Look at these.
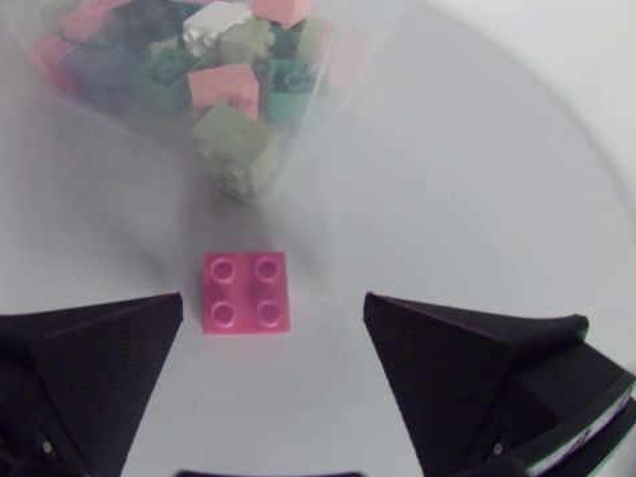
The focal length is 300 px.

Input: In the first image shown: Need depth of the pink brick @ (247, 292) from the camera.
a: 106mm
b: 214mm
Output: a: 106mm
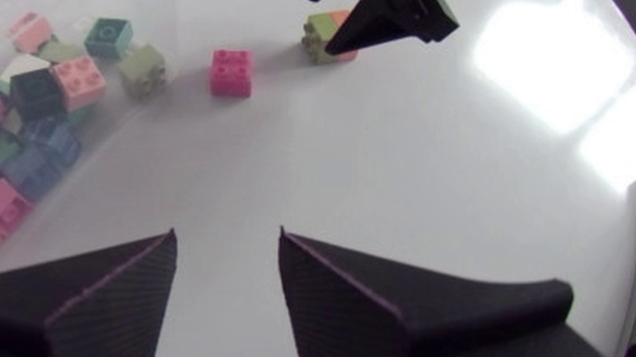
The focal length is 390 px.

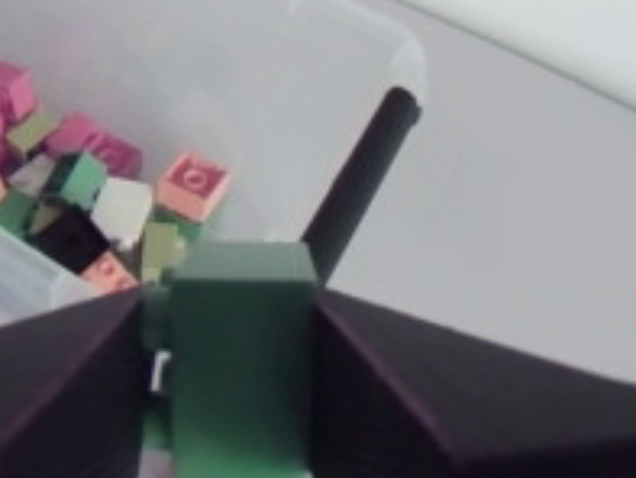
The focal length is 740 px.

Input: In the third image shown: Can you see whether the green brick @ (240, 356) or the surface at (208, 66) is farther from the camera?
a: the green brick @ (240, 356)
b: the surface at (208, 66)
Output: b: the surface at (208, 66)
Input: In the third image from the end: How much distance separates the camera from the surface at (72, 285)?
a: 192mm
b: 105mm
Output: b: 105mm
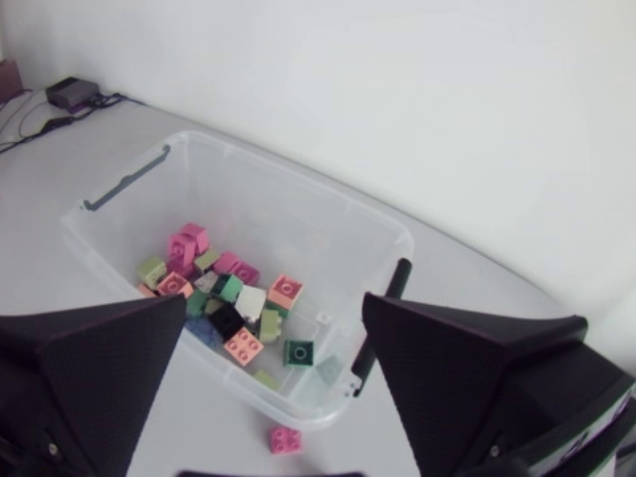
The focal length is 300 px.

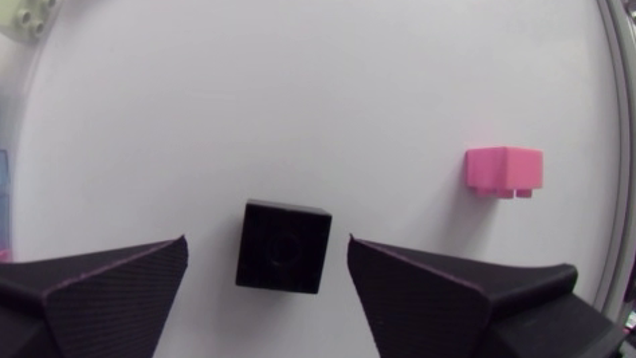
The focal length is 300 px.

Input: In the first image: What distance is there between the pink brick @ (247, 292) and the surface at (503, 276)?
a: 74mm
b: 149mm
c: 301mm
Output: b: 149mm
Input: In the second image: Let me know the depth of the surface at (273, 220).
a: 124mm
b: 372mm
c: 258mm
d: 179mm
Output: c: 258mm
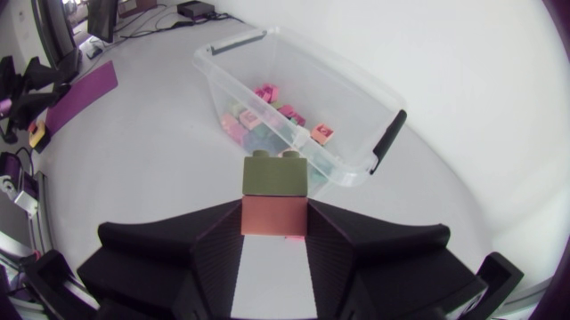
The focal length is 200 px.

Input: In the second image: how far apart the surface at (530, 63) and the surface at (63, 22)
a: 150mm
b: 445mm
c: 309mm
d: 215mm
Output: b: 445mm
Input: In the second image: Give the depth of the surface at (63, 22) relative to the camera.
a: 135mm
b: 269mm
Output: a: 135mm
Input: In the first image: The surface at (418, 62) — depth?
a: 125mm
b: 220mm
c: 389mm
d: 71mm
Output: b: 220mm
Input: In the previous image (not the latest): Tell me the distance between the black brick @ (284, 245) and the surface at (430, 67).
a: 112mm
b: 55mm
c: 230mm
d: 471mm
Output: a: 112mm
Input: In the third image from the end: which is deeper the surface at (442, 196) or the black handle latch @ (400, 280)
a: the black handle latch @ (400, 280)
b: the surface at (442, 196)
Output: b: the surface at (442, 196)
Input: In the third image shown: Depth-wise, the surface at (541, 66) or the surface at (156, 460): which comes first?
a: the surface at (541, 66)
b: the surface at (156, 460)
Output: b: the surface at (156, 460)
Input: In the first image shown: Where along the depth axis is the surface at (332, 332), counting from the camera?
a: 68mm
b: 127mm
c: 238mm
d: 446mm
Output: b: 127mm
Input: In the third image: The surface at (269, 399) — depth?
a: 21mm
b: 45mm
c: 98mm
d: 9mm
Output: c: 98mm
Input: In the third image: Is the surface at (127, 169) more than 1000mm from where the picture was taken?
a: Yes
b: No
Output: b: No
